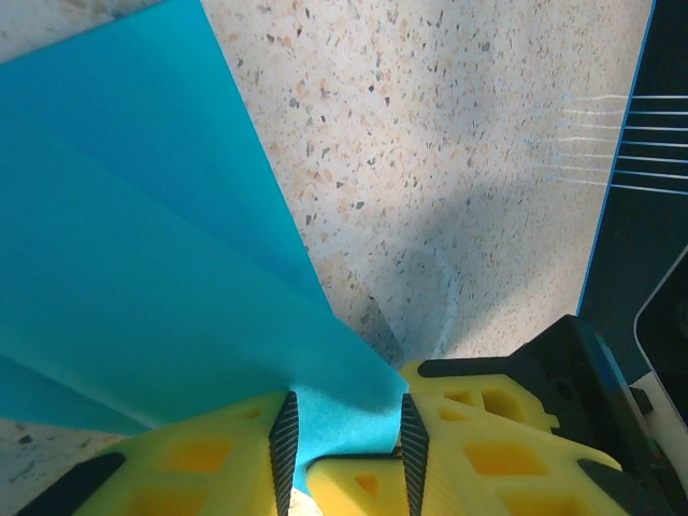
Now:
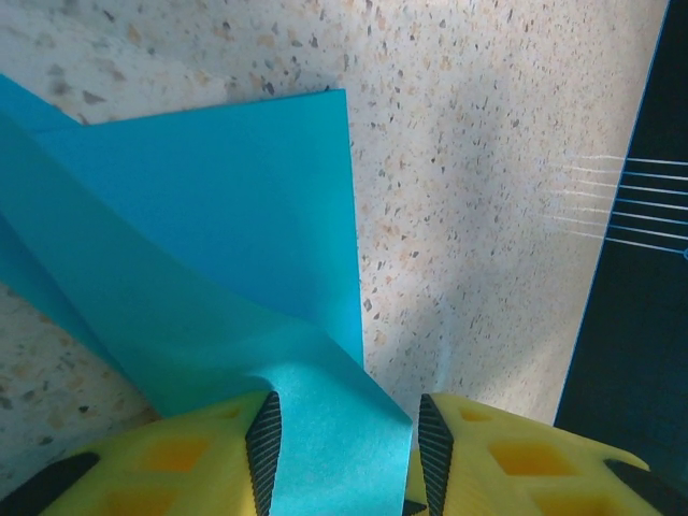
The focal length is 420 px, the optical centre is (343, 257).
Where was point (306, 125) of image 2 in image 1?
[148, 29]
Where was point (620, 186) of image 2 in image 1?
[625, 127]
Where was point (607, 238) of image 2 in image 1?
[612, 184]
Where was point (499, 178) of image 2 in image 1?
[469, 114]
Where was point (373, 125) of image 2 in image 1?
[271, 38]
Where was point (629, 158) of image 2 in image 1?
[634, 96]
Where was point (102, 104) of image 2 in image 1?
out of view
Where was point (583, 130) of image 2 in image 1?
[575, 60]
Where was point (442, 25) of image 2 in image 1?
out of view
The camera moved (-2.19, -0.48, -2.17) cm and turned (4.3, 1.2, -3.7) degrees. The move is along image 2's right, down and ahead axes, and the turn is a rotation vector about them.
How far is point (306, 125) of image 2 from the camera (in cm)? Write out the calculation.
In image 1: (148, 29)
Lens distortion: small
Without the rotation = (148, 29) rotated by (-4.3, -1.2, 3.7) degrees = (159, 55)
Disparity in x = 159 - 306 = -147 px
Pixels from centre = 159 - 343 = -184 px
Depth = (focal length * move right - pixels from centre * move ahead) / disparity = (420 * (-2.19) - (-184) * (-2.17)) / (-147) = (-919.8 - 399.28) / (-147) = -1319.08 / (-147) = 9.0 cm
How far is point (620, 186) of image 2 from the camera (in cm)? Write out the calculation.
In image 1: (625, 127)
Lens distortion: small
Without the rotation = (625, 127) rotated by (-4.3, -1.2, 3.7) degrees = (614, 180)
Disparity in x = 614 - 620 = -6 px, too small to triangulate
Estimated depth ≈ 54.8 cm
